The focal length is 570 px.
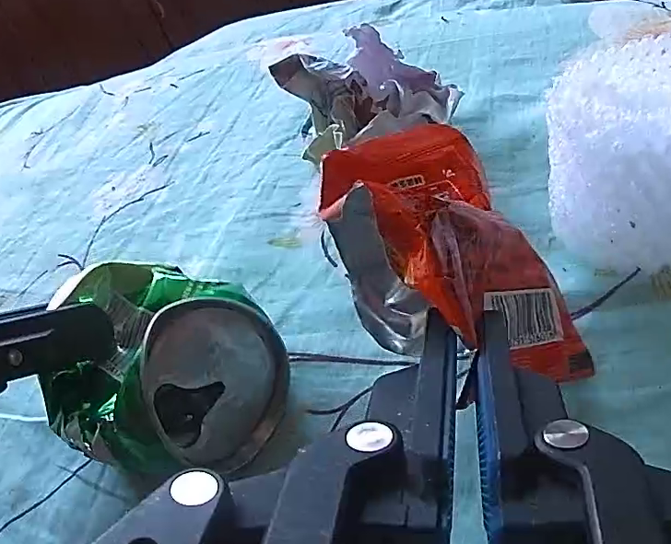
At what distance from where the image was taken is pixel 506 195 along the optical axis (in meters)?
0.20

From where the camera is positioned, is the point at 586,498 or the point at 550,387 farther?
the point at 550,387

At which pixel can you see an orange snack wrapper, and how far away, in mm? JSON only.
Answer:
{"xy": [444, 227], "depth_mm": 126}

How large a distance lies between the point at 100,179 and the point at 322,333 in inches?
8.36

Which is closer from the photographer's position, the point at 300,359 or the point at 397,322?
the point at 397,322

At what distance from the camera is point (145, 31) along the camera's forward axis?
132.1cm

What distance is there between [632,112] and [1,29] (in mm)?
1511

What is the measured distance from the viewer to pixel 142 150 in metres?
0.33

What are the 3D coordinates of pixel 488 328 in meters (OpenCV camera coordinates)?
(0.030, 0.012, 0.111)

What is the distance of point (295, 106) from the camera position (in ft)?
0.97

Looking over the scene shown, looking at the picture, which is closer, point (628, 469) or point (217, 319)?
point (628, 469)

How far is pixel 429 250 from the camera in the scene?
4.82 inches

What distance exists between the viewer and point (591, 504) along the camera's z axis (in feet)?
0.21

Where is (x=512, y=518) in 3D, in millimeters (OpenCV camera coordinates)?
(22, 35, 71)

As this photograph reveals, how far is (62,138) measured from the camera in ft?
1.33

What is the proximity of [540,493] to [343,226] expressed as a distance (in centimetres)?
8.2

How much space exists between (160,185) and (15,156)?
23.1 centimetres

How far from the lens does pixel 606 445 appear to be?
7.6cm
